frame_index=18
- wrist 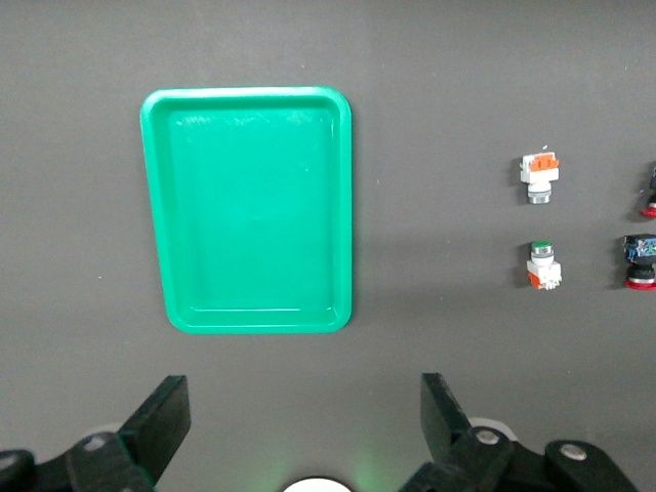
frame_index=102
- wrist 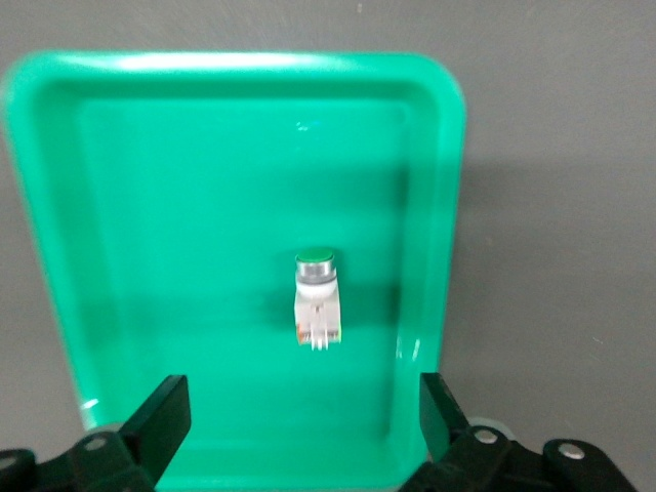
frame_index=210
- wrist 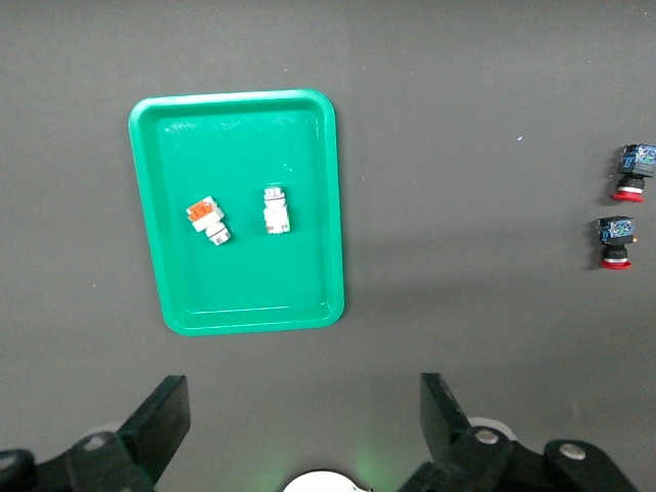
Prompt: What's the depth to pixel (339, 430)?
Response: Approximately 67.5 cm.

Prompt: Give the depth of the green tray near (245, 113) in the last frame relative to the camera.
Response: I'd say 52.9 cm.

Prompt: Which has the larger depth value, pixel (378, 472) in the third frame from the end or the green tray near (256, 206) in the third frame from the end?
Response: Pixel (378, 472) in the third frame from the end is the farther one.

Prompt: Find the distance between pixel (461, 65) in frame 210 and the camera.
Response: Close to 52.7 cm.

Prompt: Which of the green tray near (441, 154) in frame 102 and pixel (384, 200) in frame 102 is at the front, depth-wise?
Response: The green tray near (441, 154) in frame 102, I think.

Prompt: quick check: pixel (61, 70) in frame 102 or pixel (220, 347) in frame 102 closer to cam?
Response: Pixel (61, 70) in frame 102 is nearer the lens.

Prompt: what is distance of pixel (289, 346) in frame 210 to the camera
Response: Looks like 62.6 cm.

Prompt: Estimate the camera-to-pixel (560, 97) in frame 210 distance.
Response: Its depth is about 54.3 cm.

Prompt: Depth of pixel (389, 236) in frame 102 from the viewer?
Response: Approximately 28.3 cm.

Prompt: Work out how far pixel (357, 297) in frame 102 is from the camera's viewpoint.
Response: Somewhere near 29.9 cm.

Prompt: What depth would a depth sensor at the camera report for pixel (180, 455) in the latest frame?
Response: 67.4 cm, roughly.

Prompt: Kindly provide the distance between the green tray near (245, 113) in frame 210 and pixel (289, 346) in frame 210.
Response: Roughly 35.1 cm in a straight line.

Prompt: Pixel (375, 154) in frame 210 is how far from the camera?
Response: The depth is 55.3 cm.

